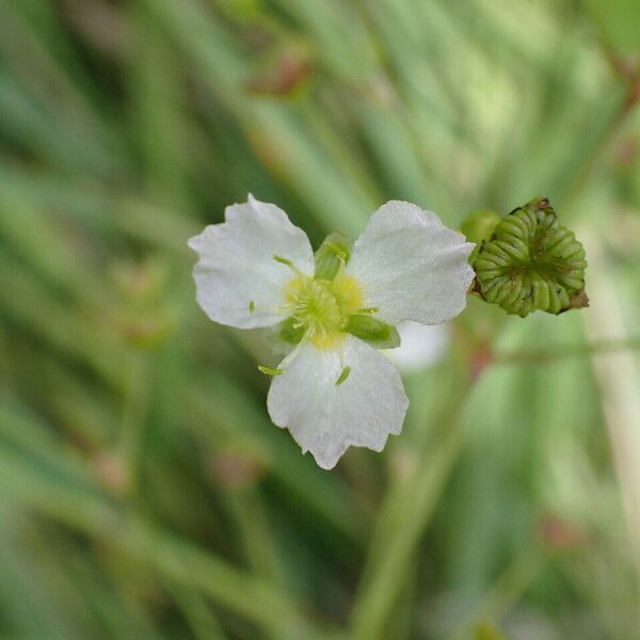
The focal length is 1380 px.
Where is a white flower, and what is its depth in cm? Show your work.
Pixel: (332, 310)
Edges: (210, 225), (406, 398)
Size in the image = sqrt((406 - 210)**2 + (398 - 225)**2) = 261 px
Real size ~ 1.0 cm
Distance = focal length * real size / size in the image = 1380 * 1.0 / 261 = 5.3 cm
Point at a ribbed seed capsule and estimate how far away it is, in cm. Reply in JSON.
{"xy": [531, 264], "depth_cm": 5.2}
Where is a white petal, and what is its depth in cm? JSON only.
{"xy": [337, 403], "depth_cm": 5.5}
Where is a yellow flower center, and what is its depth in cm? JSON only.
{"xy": [323, 306], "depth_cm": 5.7}
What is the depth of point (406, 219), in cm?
5.3
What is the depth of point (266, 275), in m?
0.057
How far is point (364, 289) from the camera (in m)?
0.056
